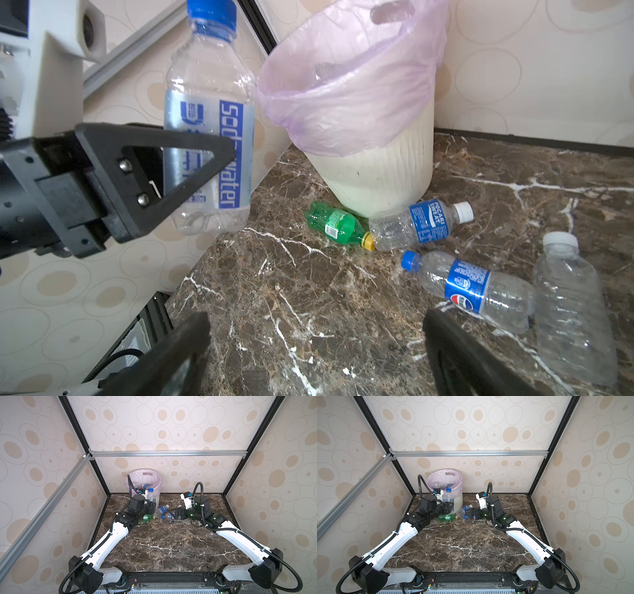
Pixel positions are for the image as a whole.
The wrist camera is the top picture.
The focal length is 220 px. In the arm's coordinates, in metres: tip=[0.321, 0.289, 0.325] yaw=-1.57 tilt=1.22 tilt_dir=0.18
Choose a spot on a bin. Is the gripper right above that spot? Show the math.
Bin: pixel (377, 172)
Where the gripper would land: (412, 376)
Error right in the picture: about 0.030 m (measured in the arm's xy plane; from this camera angle, the point appears left of the landing spot)
Error up in the picture: about 0.230 m
Picture right, in the arm's axes = (cos(yaw), sin(yaw)) = (cos(-1.57), sin(-1.57)) = (0.001, -1.000)
Picture up, in the arm's axes = (-sin(yaw), cos(yaw)) = (1.000, 0.001)
Move = error right * picture right + error up * picture up = 0.030 * (0.001, -1.000) + 0.230 * (1.000, 0.001) = (0.230, -0.030) m
Target = tip + move = (0.321, 0.289) + (0.230, -0.030) = (0.551, 0.259) m
Length of the move = sqrt(0.230^2 + (-0.030)^2) = 0.232 m
Lined up (within 0.02 m)? 0.232 >= 0.02, so no
